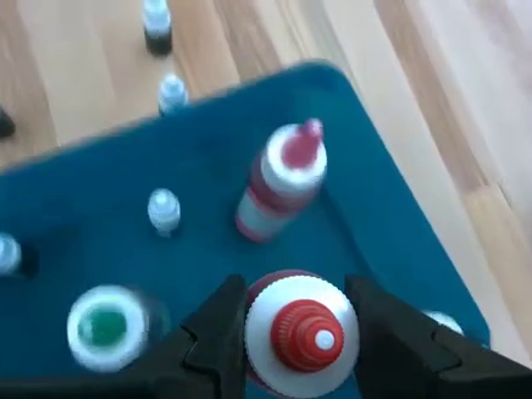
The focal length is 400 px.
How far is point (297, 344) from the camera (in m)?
0.080
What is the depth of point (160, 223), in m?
0.219
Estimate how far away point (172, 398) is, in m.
0.039
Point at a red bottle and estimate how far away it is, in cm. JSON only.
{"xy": [289, 166], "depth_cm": 16.8}
